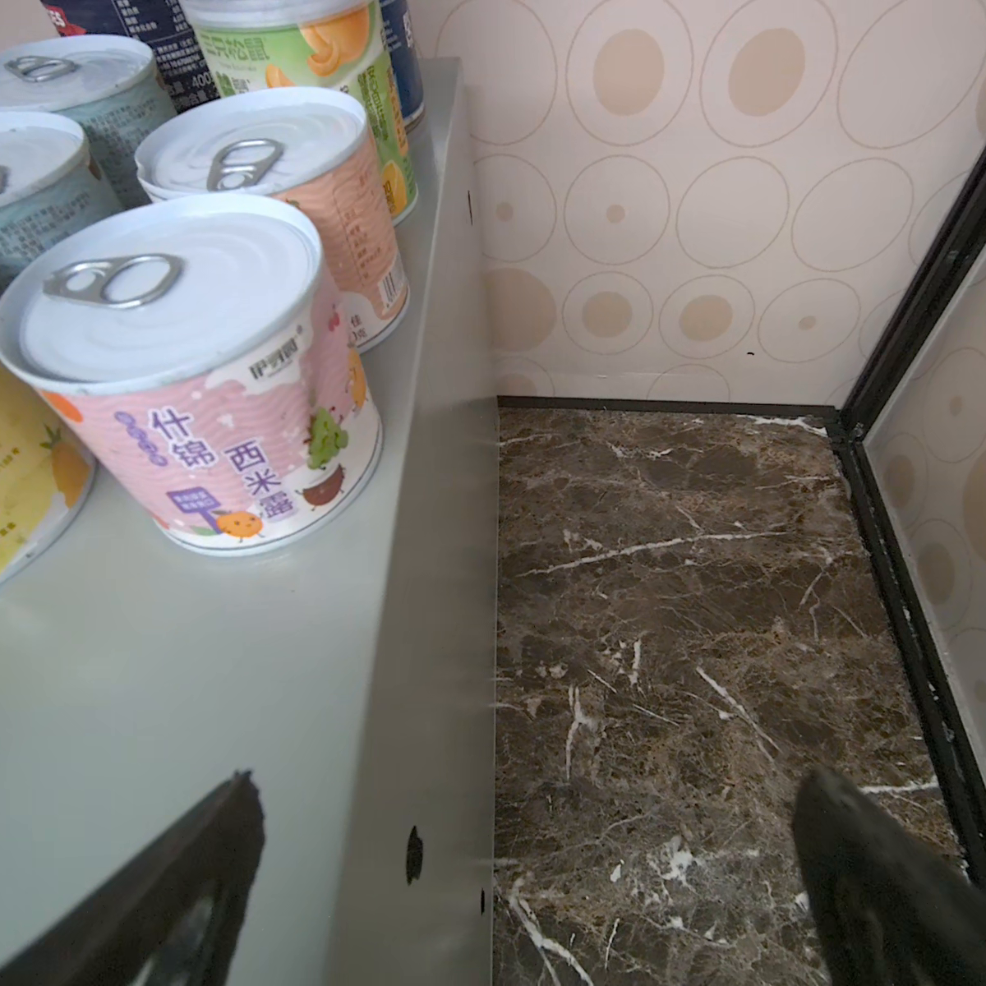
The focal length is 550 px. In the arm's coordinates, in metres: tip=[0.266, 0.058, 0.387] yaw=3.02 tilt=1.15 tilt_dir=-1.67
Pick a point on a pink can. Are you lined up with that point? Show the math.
Pink can: at (195, 384)
Going straight down, the gripper lands at: (553, 932)
Error right in the image ≈ -0.069 m
Error up in the image ≈ 0.071 m
Image right, in the arm's axes = (cos(yaw), sin(yaw)) = (cos(3.02), sin(3.02)) = (-0.993, 0.121)
Image up, in the arm's axes = (-sin(yaw), cos(yaw)) = (-0.121, -0.993)
Move = error right × image right + error up × image up = -0.069 × (-0.993, 0.121) + 0.071 × (-0.121, -0.993) = (0.060, -0.079) m
Goal = tip + move = (0.266, 0.058) + (0.060, -0.079) = (0.326, -0.021) m
Distance to move = √(0.060² + (-0.079)²) = 0.099 m
Lined up (within 0.02 m)? 0.099 ≥ 0.02, so no
